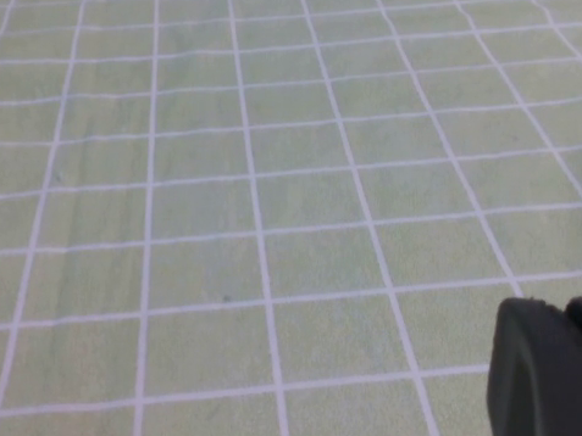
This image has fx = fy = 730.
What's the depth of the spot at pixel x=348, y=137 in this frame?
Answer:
Somewhere near 0.368m.
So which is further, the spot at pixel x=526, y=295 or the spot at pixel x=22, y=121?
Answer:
Probably the spot at pixel x=22, y=121.
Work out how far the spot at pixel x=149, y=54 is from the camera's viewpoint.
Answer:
Roughly 0.439m.
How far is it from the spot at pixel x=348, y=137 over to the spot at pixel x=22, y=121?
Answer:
0.172m
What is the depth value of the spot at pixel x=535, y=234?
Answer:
Estimated at 0.311m.
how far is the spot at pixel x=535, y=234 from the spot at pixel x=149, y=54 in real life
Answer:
approx 0.249m
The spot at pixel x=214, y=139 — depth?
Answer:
The spot at pixel x=214, y=139 sits about 0.370m away.
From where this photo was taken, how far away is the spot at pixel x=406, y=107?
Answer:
The depth is 0.386m.
